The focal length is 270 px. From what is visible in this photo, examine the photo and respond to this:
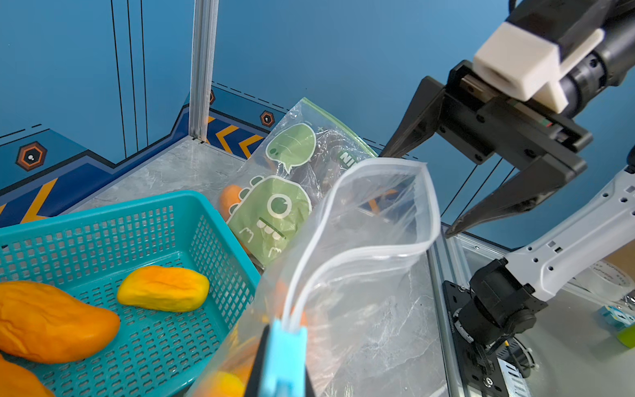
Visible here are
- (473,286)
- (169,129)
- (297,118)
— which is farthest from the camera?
(169,129)

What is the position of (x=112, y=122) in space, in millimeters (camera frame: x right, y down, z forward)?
(-428, -147, 509)

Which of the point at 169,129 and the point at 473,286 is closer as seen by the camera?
the point at 473,286

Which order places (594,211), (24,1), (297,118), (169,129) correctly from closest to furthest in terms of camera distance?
(24,1) → (594,211) → (297,118) → (169,129)

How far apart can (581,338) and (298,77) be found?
0.824 metres

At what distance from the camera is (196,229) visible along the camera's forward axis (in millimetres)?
446

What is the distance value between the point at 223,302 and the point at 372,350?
25.1 cm

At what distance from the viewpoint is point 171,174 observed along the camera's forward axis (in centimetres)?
62.1

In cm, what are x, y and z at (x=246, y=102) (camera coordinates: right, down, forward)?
(-21.0, -26.3, 76.6)

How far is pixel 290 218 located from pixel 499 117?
33.3 centimetres

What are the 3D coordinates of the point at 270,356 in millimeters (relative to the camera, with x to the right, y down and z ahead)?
(-14, 42, 79)

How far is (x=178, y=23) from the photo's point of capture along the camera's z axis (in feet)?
1.947

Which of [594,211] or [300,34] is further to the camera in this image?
[300,34]

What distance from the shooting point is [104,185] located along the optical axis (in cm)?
55.1

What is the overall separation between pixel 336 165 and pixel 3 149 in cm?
53.5

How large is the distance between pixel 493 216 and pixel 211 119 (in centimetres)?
78.6

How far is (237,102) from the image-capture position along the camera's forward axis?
2.532 feet

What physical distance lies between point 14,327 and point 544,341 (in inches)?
33.83

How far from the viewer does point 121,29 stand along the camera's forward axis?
0.453m

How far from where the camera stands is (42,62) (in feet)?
1.131

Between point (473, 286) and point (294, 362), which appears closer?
point (294, 362)

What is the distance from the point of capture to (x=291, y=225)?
48.4 centimetres

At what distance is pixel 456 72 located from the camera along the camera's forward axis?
23.8 centimetres
